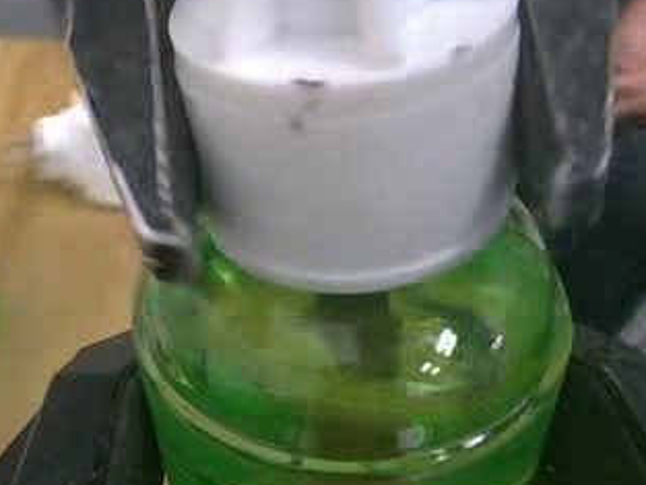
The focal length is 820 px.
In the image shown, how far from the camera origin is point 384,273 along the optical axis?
6.2 centimetres

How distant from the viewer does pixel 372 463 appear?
0.07 m

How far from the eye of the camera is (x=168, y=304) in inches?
2.83

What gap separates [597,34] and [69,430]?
5.4cm

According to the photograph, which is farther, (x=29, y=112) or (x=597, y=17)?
(x=29, y=112)

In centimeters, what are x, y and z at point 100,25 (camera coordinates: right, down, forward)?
(-1.8, -1.7, 6.4)

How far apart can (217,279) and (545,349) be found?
3.0 cm

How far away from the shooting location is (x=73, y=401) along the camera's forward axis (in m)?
0.07

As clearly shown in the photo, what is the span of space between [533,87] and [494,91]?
10mm

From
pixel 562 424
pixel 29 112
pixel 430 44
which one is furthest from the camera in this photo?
pixel 29 112

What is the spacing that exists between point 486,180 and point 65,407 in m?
0.04

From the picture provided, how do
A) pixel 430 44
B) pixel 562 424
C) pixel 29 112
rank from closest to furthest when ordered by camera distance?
pixel 430 44 → pixel 562 424 → pixel 29 112

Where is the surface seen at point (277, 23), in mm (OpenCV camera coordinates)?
(-3, -15, 58)

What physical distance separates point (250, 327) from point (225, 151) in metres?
0.01

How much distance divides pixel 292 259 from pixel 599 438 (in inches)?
1.32

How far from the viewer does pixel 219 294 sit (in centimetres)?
6.7

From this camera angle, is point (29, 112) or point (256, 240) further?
point (29, 112)

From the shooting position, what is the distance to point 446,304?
6.6 cm

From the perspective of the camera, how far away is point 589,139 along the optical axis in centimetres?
6.6

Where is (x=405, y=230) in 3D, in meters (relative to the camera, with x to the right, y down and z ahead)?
(0.006, -0.001, 0.060)

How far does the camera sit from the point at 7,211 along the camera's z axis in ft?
1.17

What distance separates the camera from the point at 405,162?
0.06 meters
